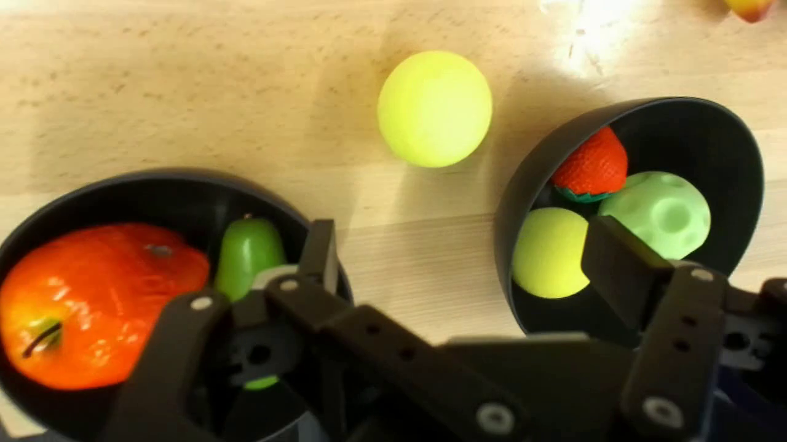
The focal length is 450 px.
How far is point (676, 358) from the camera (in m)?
0.078
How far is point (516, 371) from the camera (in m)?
0.085
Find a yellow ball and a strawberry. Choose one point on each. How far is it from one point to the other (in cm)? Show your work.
Yellow ball: pixel (547, 252), depth: about 27.9 cm
Strawberry: pixel (593, 162), depth: about 26.7 cm
Offset across the image: about 5.8 cm
Depth offset = 27.9 - 26.7 = 1.2 cm
Straight-line distance = sqrt(offset across the image^2 + depth offset^2) = sqrt(5.8^2 + 1.2^2) = 5.9 cm
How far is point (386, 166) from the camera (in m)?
0.280
